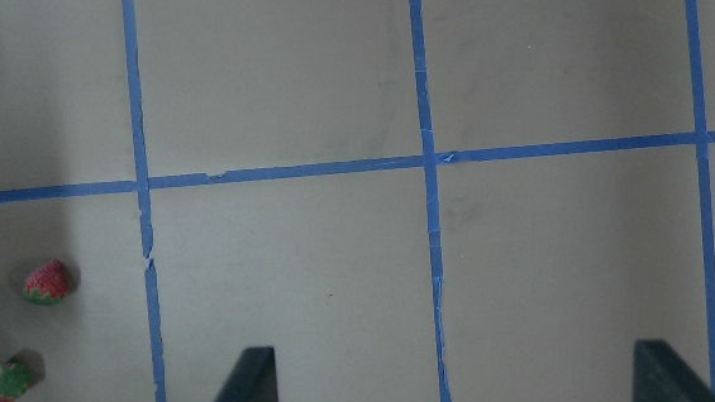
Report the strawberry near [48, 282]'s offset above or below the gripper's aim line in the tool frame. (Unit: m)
down 0.084 meters

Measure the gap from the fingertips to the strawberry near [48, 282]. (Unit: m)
0.436 meters

